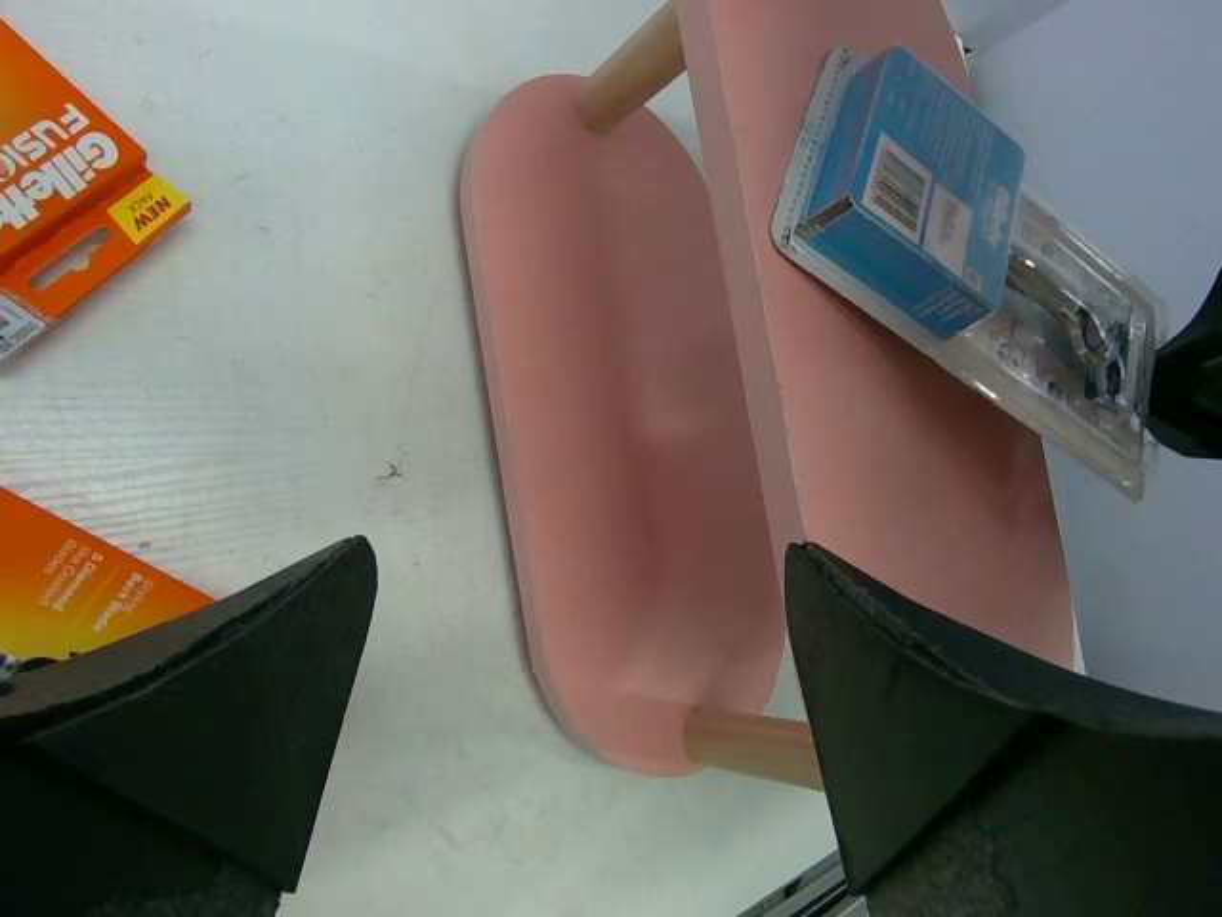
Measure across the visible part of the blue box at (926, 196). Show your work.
Actual size ≈ 7.7 cm
Edge pixels: (833, 131), (1006, 252)
Size in pixels = √((1006 - 833)² + (252 - 131)²) = 211 px
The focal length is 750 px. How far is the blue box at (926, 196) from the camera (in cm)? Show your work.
Depth = focal length · actual size / size in pixels = 750 · 7.7 / 211 = 27.4 cm
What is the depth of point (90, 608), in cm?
25.9
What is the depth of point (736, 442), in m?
0.469
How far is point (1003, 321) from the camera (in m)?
0.293
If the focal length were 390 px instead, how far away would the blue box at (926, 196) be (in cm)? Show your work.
Depth = focal length · actual size / size in pixels = 390 · 7.7 / 211 = 14.2 cm
